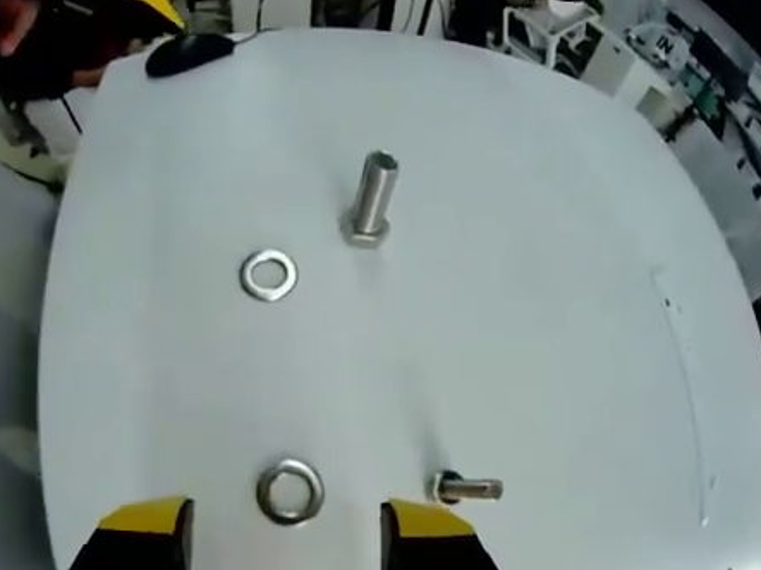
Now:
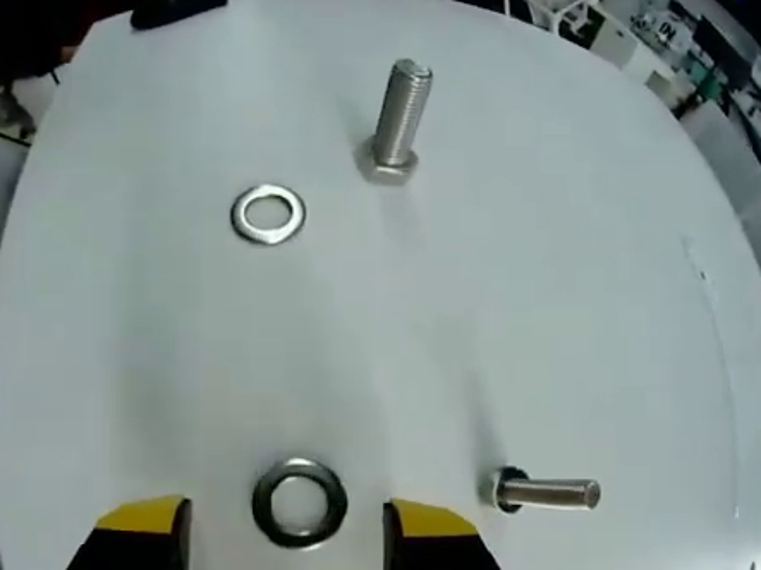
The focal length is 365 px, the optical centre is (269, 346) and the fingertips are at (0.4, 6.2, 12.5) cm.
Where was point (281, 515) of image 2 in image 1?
[276, 500]
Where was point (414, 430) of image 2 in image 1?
[376, 442]
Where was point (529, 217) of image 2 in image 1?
[486, 267]
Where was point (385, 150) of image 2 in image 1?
[362, 222]
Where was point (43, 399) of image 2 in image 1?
[91, 413]
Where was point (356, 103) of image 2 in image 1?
[343, 169]
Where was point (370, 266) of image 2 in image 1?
[346, 317]
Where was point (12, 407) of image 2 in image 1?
[64, 419]
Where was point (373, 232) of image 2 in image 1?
[350, 289]
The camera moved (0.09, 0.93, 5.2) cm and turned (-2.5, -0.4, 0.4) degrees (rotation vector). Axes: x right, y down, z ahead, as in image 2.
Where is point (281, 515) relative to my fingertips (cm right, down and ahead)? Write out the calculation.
Same point in image 1: (276, 500)
Lens distortion: too large to triangulate
Estimated depth ≈ 12.4 cm
Right of the camera ≈ 0.4 cm
Down from the camera ≈ 6.2 cm
Offset = (right, down, depth) - fingertips = (0.4, 6.2, 12.4) - (0.4, 6.2, 12.5) = (0.0, 0.0, -0.1) cm
Between the fingers? yes
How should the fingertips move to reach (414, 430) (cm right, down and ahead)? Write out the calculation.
Same point in image 1: (376, 442)
Lens distortion: too large to triangulate
Estimated depth ≈ 13.1 cm
Right of the camera ≈ 5.6 cm
Down from the camera ≈ 3.2 cm
Offset = (right, down, depth) - fingertips = (5.6, 3.2, 13.1) - (0.4, 6.2, 12.5) = (5.2, -3.0, 0.6) cm
Between the fingers? no
